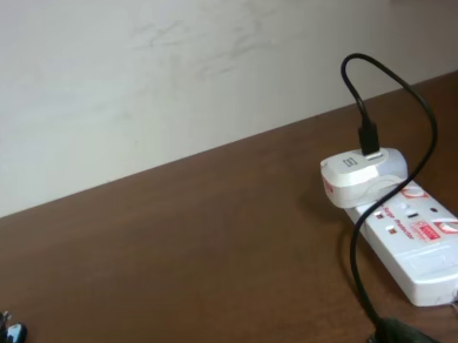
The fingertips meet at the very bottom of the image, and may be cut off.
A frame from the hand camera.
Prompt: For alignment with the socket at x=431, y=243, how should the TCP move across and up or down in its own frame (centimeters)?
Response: Right 17.6 cm / down 8.0 cm.

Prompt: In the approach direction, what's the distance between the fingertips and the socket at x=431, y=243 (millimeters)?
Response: 169 mm.

